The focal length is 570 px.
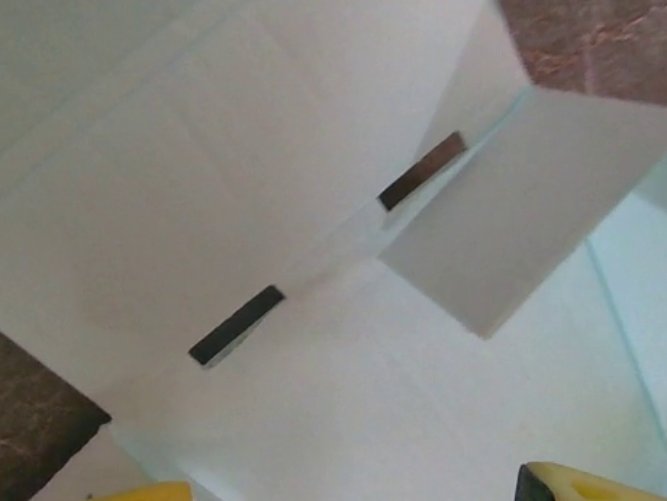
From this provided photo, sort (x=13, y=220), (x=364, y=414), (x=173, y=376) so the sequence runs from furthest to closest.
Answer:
1. (x=364, y=414)
2. (x=173, y=376)
3. (x=13, y=220)

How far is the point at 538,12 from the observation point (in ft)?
0.491

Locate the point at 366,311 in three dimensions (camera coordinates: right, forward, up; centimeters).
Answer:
(0.8, 13.2, -1.4)

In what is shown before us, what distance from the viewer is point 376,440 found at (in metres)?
0.140

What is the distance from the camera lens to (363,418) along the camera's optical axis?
0.452ft

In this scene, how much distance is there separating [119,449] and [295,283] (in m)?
0.047

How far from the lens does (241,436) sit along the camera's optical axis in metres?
0.124

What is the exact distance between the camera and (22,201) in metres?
0.093

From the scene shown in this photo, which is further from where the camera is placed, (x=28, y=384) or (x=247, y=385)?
(x=247, y=385)

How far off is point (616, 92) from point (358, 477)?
0.436ft

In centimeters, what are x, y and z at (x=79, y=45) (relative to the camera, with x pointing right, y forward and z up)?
(-4.3, 10.0, 3.5)

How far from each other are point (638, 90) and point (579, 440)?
0.109 m

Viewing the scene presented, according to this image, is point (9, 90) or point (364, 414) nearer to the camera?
point (9, 90)

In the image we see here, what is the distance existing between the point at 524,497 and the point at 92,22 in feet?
0.350

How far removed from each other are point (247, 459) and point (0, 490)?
48 millimetres

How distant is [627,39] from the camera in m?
0.168

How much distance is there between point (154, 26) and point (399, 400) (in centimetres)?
9.8

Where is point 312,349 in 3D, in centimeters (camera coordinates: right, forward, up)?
(-0.5, 12.9, -2.2)

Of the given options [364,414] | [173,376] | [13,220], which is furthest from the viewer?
[364,414]

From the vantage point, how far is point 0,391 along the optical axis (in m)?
0.100

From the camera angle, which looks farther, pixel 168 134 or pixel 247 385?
pixel 247 385

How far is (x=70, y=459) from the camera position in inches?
4.21

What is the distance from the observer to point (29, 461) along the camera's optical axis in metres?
0.104
